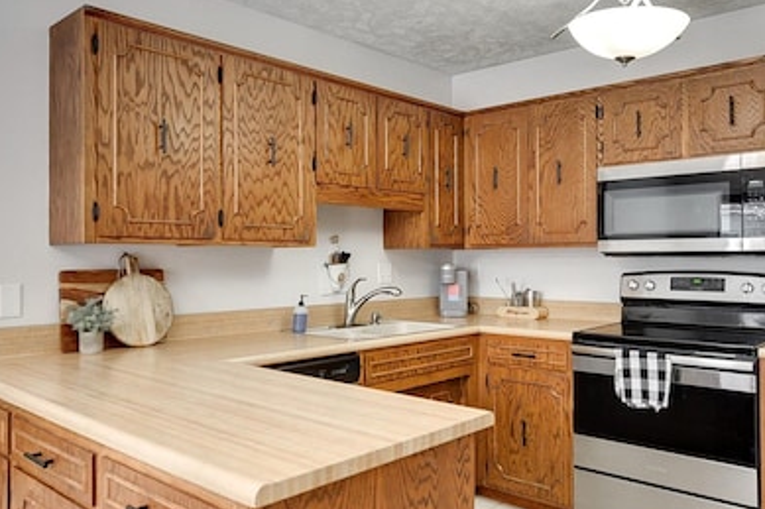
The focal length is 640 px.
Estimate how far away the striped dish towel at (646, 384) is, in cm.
272.1
